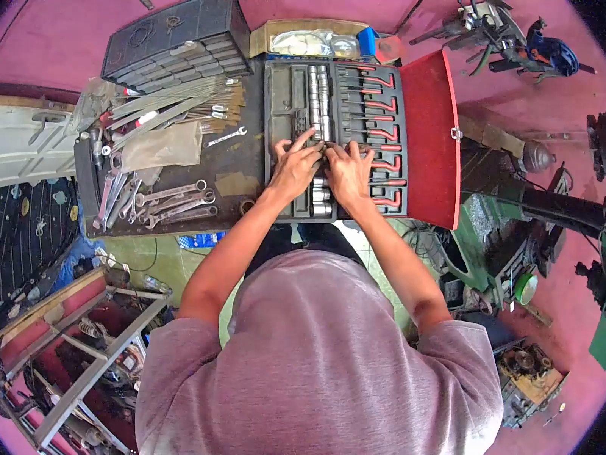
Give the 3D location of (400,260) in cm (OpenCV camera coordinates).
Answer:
(16.7, 5.5, 37.5)

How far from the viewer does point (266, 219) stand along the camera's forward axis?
1.432 ft

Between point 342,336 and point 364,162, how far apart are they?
1.070 ft

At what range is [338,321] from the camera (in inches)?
9.91

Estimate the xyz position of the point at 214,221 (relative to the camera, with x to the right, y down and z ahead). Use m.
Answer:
(-0.216, -0.015, 0.545)

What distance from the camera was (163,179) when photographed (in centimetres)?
51.8

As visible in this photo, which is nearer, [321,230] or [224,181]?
[224,181]

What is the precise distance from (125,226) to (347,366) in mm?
665

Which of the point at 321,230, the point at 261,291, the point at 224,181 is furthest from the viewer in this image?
the point at 321,230

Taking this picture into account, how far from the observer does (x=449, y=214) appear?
39.7cm

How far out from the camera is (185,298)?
335 millimetres

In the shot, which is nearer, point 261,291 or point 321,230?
point 261,291

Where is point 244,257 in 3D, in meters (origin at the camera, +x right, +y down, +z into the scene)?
(-0.102, 0.052, 0.396)

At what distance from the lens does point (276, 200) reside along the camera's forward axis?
449 millimetres

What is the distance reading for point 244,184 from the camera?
523mm

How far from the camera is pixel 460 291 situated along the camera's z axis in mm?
1336

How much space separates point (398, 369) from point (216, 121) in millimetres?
566

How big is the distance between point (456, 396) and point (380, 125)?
1.685 ft

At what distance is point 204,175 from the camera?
517 mm

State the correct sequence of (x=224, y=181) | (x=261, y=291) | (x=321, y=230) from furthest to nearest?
(x=321, y=230) → (x=224, y=181) → (x=261, y=291)

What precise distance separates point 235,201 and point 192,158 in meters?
0.149

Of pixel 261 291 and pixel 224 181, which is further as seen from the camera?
pixel 224 181

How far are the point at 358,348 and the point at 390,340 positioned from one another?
0.043 m
